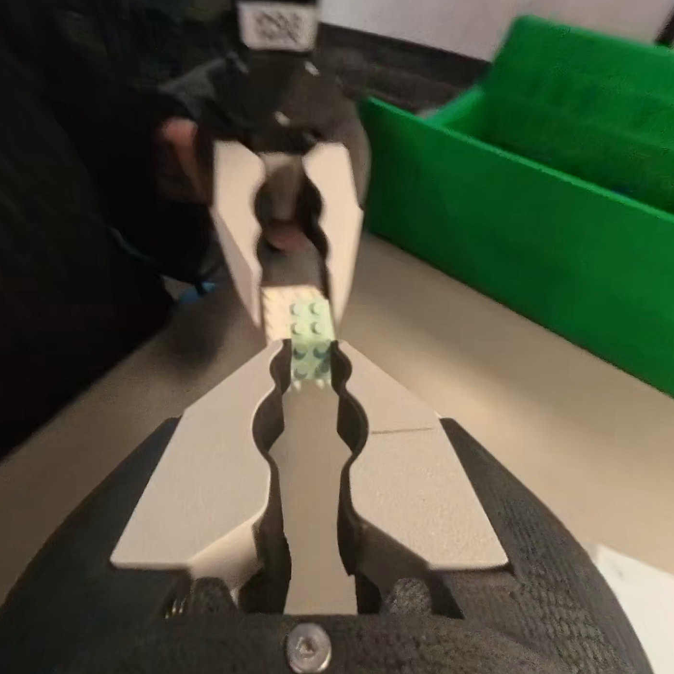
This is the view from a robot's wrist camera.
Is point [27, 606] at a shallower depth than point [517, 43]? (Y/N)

Y.

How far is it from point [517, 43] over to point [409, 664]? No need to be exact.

The estimated distance from point [409, 664] to point [517, 43] is 47 cm.

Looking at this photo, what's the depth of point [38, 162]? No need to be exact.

The camera sees point [38, 162] at a depth of 22 cm.

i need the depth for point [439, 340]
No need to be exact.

Point [439, 340] appears at a camera distance of 28 cm.

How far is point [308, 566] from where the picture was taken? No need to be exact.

The estimated depth of point [308, 566] from the camera is 18 cm.

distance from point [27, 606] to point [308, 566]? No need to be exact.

Point [27, 606] and point [308, 566] sit about 16 cm from each other.

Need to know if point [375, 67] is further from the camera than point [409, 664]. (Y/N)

Y.

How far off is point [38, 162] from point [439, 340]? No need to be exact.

The vector from point [439, 340] to point [38, 162] has a length of 27 cm.

